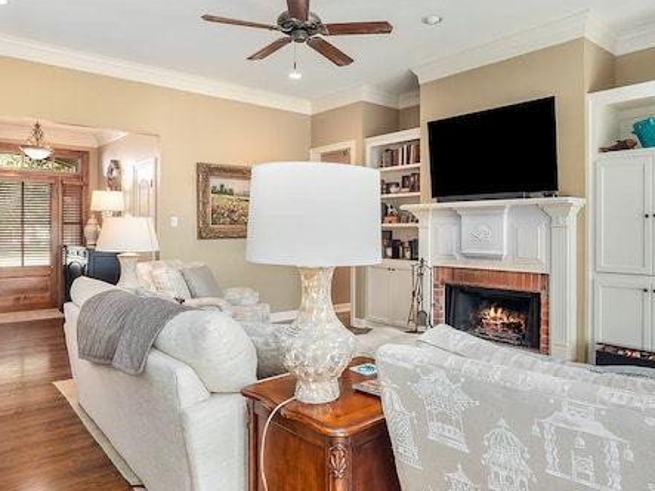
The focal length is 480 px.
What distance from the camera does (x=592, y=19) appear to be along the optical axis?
3735 millimetres

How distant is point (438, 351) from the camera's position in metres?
1.17

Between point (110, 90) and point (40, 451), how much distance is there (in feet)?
12.0

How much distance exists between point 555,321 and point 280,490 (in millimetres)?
3100

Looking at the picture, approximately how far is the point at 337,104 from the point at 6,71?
345 cm

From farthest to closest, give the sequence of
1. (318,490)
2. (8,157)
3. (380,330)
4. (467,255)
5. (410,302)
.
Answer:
(8,157) → (410,302) → (467,255) → (380,330) → (318,490)

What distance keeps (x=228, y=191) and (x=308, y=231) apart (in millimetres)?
4861

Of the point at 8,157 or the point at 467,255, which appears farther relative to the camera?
the point at 8,157

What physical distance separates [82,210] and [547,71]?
6.95 m

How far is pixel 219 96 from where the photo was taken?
5.89 metres

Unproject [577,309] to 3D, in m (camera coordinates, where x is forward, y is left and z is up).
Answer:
(3.85, -2.06, -0.53)

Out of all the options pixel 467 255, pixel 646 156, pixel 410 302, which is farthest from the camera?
pixel 410 302

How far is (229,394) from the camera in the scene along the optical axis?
6.09 ft

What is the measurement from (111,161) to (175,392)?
20.8 ft

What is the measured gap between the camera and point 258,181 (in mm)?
1454

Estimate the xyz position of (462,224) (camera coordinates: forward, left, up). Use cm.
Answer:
(457, -130, 21)

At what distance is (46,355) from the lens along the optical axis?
4926 mm

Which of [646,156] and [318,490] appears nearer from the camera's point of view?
[318,490]

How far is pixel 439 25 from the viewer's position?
4.00 meters

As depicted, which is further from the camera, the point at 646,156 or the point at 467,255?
the point at 467,255

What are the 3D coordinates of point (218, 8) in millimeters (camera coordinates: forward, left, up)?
(3802, 839, 1842)

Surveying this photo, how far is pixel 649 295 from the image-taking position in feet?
11.5

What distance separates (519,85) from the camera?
4.20 metres
